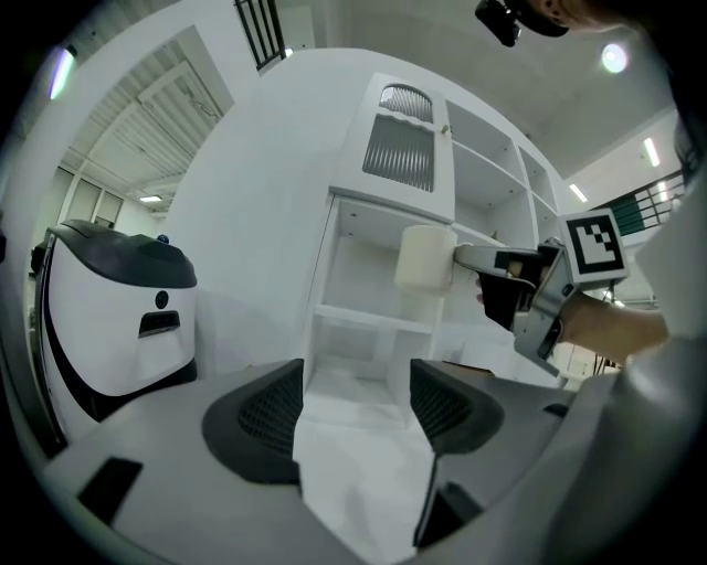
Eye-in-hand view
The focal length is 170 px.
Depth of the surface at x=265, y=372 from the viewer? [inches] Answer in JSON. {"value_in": 2.5}
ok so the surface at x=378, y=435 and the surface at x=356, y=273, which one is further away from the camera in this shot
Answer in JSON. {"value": "surface at x=356, y=273"}
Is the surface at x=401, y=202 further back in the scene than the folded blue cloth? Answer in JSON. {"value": null}
